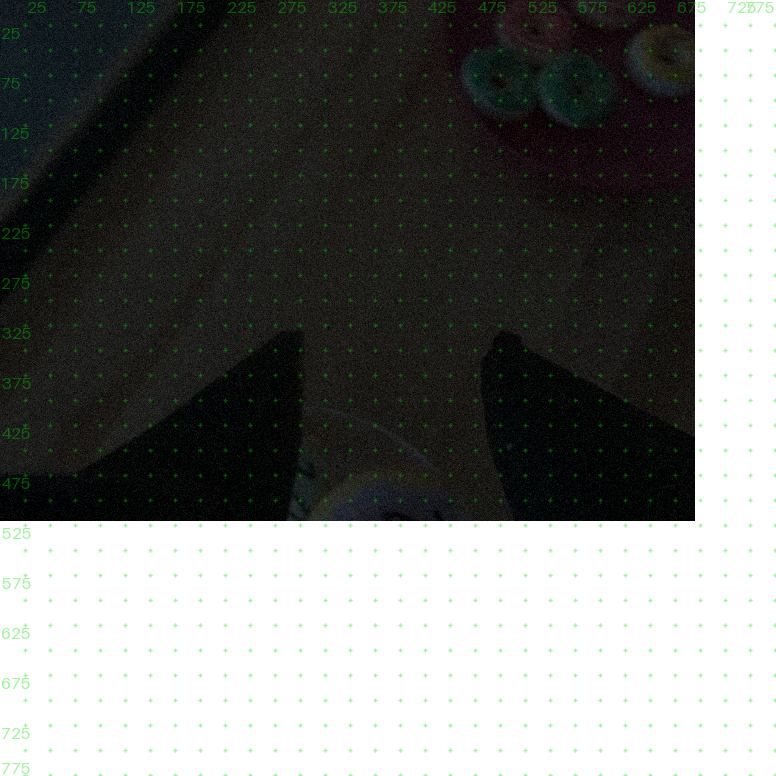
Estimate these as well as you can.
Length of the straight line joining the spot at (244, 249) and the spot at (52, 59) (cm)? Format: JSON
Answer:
{"estimate_cm": 132.0}
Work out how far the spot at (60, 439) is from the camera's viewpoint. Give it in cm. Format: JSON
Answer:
{"estimate_cm": 30.6}
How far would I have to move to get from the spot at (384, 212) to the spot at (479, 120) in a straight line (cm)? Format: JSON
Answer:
{"estimate_cm": 7.8}
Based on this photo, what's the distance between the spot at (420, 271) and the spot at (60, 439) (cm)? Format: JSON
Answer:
{"estimate_cm": 21.7}
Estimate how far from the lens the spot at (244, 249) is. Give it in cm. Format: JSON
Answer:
{"estimate_cm": 34.4}
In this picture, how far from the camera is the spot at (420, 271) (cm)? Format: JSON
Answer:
{"estimate_cm": 34.0}
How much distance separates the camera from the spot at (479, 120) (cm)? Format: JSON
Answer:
{"estimate_cm": 34.4}
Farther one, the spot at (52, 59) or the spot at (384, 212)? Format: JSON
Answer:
{"estimate": "spot at (52, 59)"}
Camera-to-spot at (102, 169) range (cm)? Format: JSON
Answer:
{"estimate_cm": 35.8}
